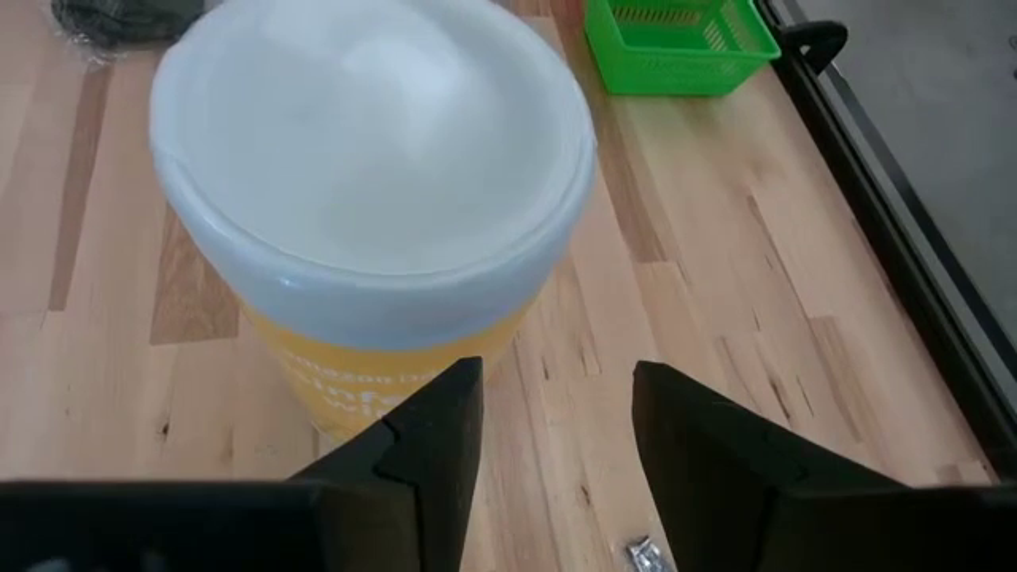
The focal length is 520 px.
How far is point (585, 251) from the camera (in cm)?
37.7
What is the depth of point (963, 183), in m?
1.925
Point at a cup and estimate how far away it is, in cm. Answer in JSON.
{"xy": [372, 137], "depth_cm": 12.1}
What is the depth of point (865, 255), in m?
0.431
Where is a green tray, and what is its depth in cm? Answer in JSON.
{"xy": [672, 34], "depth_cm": 51.7}
